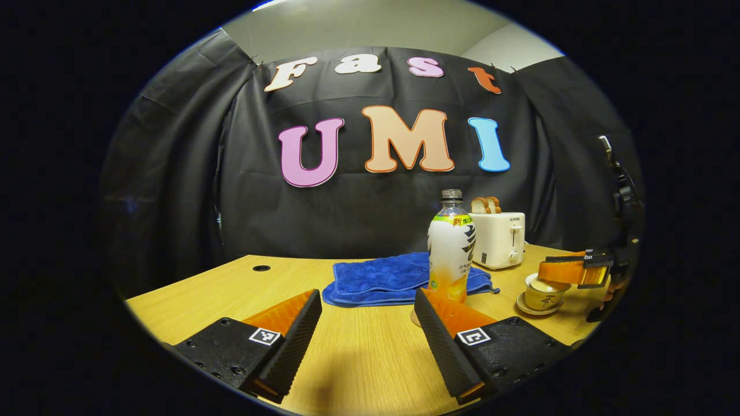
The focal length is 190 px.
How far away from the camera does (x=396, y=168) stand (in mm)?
689

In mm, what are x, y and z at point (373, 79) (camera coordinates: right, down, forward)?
(12, -726, 686)

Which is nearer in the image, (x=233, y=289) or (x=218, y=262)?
(x=233, y=289)

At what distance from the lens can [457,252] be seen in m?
0.19

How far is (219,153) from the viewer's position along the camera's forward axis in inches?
22.82

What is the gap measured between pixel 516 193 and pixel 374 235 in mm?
717

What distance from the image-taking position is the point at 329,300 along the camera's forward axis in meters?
0.28

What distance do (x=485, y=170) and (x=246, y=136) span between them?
112.3 cm

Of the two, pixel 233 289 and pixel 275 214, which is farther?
pixel 275 214

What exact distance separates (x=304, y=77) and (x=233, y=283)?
1087mm

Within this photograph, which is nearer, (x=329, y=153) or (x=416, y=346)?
(x=416, y=346)

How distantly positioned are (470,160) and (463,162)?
0.04 meters

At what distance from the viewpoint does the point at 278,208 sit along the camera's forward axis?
69.2 cm

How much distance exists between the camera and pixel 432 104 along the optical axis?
27.61 inches

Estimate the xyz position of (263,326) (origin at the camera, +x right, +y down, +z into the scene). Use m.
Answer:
(-0.058, 0.071, 0.069)

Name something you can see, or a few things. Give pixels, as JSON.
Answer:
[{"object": "teacup", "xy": [544, 297]}]

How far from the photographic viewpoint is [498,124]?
69.9 cm

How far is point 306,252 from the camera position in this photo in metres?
0.69
